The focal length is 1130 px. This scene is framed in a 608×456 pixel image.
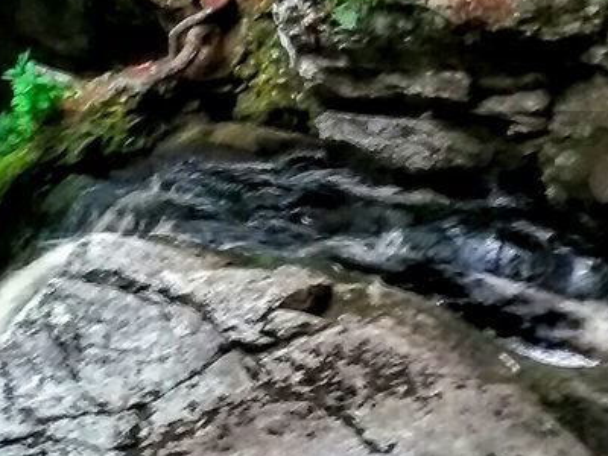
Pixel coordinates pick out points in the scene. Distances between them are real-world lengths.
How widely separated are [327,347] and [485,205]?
6.64 ft

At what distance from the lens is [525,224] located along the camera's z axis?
5964mm

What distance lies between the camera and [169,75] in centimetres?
695

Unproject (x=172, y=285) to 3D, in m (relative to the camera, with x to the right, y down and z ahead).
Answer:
(-0.55, 0.24, 4.70)

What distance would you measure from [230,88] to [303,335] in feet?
10.1

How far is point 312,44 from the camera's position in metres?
6.59

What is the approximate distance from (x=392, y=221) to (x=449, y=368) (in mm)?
1844

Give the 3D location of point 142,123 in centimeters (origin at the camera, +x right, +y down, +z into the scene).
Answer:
(-99, -64, 689)

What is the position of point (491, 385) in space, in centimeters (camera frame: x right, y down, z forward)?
(64, 56, 430)

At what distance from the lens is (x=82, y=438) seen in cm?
427

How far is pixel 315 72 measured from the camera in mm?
6652

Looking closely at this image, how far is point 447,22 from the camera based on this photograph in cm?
613

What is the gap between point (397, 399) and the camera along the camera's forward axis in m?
4.25

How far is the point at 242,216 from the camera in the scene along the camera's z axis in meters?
6.05

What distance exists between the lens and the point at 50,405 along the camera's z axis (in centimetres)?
437

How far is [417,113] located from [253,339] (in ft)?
7.97
